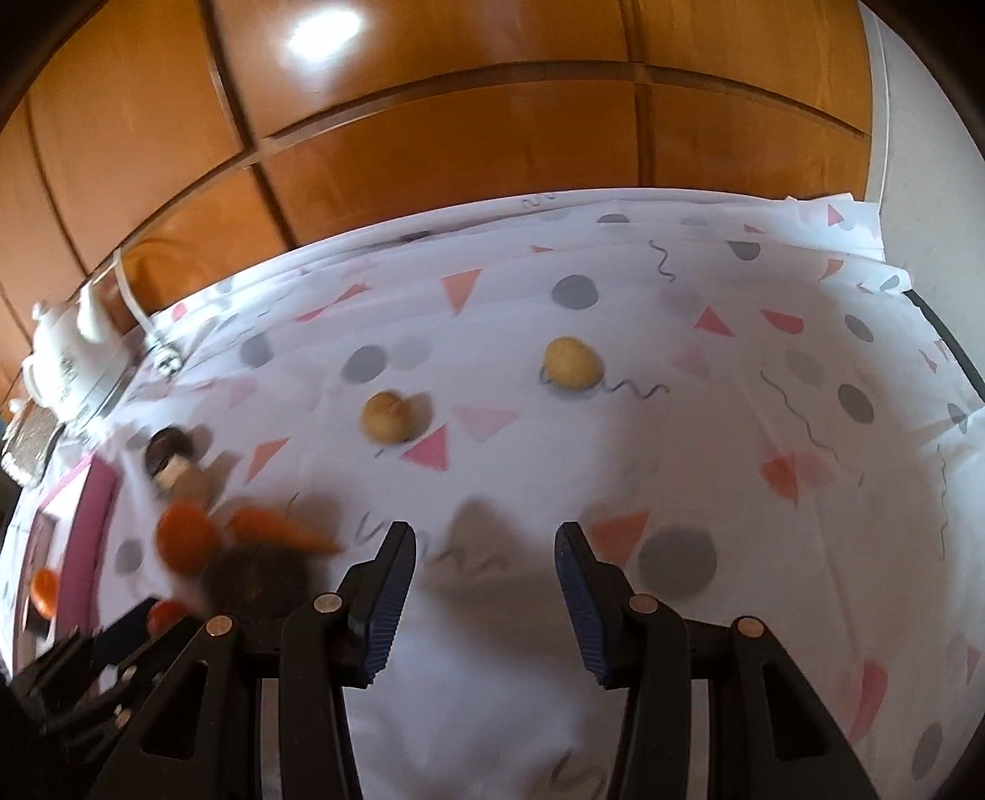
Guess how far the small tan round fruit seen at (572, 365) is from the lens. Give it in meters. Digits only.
0.176
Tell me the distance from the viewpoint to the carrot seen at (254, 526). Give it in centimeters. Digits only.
14.5
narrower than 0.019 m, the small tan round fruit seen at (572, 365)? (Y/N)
N
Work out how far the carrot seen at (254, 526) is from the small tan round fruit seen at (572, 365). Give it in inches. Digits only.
6.6
